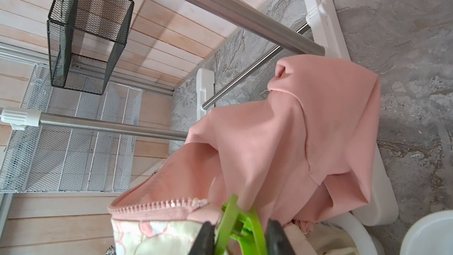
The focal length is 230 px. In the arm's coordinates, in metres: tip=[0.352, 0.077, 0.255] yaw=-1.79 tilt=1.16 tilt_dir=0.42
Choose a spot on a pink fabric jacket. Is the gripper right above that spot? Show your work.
Pink fabric jacket: at (285, 151)
Going straight down, the gripper lands at: (250, 234)
Error right in the image ≈ -0.022 m (measured parallel to the ground, though from here the point appears right of the landing spot)
Error up in the image ≈ 0.041 m
Image right, in the arm's axes = (cos(yaw), sin(yaw)) = (cos(-1.79), sin(-1.79)) = (-0.217, -0.976)
Image up, in the arm's axes = (-sin(yaw), cos(yaw)) = (0.976, -0.217)
Move = error right × image right + error up × image up = -0.022 × (-0.217, -0.976) + 0.041 × (0.976, -0.217) = (0.045, 0.013) m
Target = tip + move = (0.352, 0.077) + (0.045, 0.013) = (0.397, 0.090) m
Length of the move = √(0.045² + 0.013²) = 0.047 m
Lined up (within 0.02 m)? 0.047 ≥ 0.02, so no
